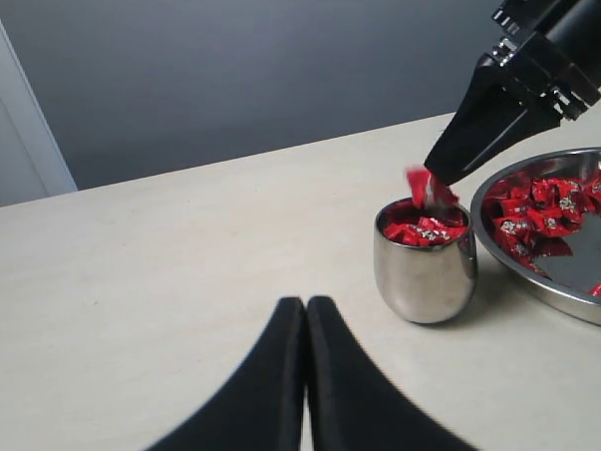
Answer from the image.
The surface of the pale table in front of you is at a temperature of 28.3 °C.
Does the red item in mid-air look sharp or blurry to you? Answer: Blurry
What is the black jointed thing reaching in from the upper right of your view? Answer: A robot gripper or hand
I'm checking: the bowl at (555,291) further than 16 cm from the camera? Reply YES or NO. Answer: YES
So how far away from us is point (116,370) in this picture? (Unit: cm) Answer: 39.7 cm
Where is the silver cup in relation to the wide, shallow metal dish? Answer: The silver cup is next to the dish, on its left.
Tell me the distance from the camera to point (96,445). (Unit: cm) Answer: 34.2 cm
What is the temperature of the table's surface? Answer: The table's surface is at 28.3 °C.
What's the range from the camera to the cup at (426,270)? (Unit: cm) Answer: 35.0 cm
